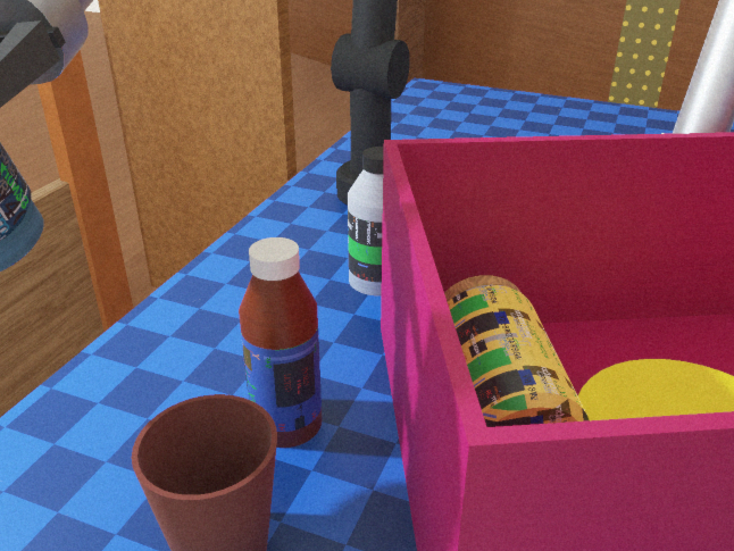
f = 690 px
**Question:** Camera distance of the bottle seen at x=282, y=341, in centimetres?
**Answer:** 42.8

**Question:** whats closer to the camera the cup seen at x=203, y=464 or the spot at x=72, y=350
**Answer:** cup seen at x=203, y=464

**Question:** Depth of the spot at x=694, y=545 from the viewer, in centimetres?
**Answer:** 29.1

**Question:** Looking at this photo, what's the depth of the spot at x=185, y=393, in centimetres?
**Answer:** 52.2

